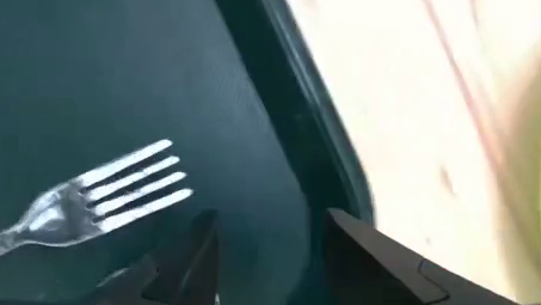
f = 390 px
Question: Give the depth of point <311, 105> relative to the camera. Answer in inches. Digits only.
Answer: 6.2

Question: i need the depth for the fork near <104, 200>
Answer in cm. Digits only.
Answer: 15.2

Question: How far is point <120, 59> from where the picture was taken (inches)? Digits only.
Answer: 6.3

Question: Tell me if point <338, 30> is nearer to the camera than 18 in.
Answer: Yes.

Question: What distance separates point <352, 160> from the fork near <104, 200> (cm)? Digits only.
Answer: 10.2

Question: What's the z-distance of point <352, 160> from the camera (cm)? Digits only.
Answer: 15.9

